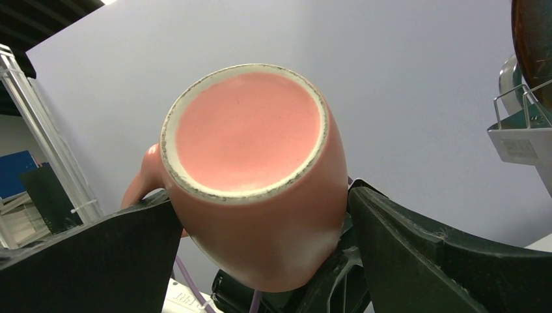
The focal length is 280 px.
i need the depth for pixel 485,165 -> Roughly 0.634 meters.
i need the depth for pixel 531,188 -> Roughly 0.635 meters.
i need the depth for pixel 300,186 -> Roughly 0.090 meters.
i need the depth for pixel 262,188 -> Roughly 0.088 meters.
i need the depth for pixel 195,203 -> Roughly 0.089 meters.
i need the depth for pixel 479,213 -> Roughly 0.641 meters.
